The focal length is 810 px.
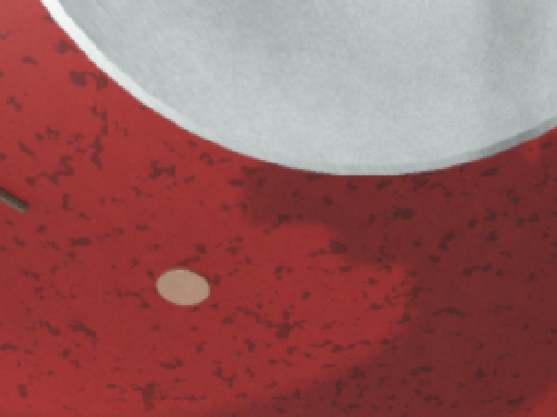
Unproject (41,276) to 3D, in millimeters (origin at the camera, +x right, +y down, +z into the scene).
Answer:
(-90, 26, 327)

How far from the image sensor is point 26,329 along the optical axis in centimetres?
35.0

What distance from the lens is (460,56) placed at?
0.213m

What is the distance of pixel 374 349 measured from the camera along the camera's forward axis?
1.142ft

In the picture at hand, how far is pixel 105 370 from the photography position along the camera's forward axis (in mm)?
367

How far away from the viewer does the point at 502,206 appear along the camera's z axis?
28.8cm

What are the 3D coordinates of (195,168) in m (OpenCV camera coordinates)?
(-0.028, -0.014, 0.285)

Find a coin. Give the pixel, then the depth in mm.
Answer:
(182, 285), 323 mm

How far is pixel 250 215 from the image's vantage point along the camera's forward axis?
0.980 feet

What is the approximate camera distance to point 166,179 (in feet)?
0.949

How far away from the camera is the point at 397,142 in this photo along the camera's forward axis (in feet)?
0.682
